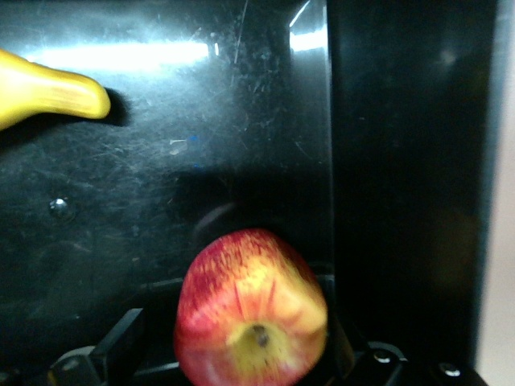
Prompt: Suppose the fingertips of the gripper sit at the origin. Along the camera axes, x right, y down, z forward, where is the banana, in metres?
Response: (-0.080, -0.105, -0.041)

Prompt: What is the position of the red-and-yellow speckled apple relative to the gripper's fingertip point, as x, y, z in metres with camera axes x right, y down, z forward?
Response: (0.007, -0.009, -0.038)

